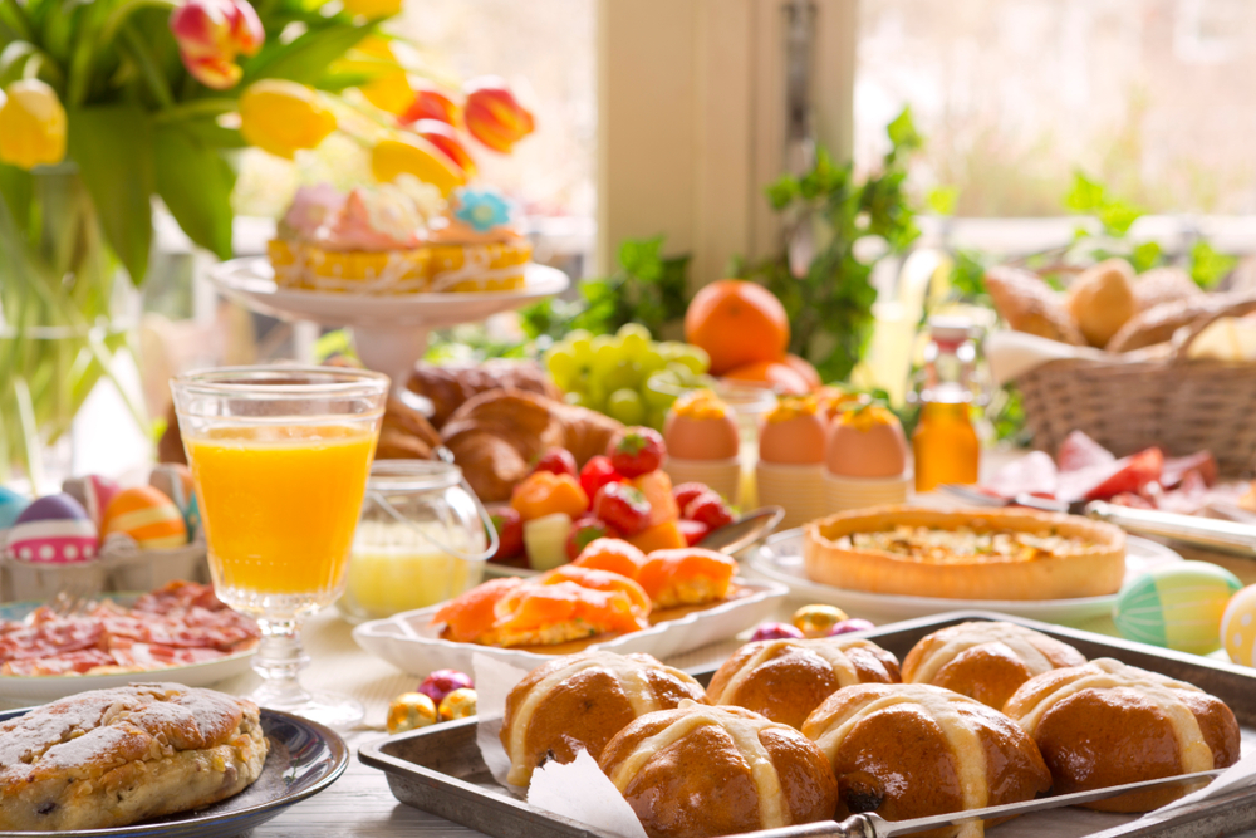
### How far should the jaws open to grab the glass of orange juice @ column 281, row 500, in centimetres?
7.8cm.

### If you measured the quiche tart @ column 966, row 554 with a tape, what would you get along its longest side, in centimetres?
18.6cm.

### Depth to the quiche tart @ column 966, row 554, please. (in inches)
47.2in.

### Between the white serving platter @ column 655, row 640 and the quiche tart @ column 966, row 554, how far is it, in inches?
9.7in.

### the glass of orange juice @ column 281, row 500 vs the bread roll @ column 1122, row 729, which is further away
The glass of orange juice.

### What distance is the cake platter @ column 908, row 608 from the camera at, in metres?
1.120m.

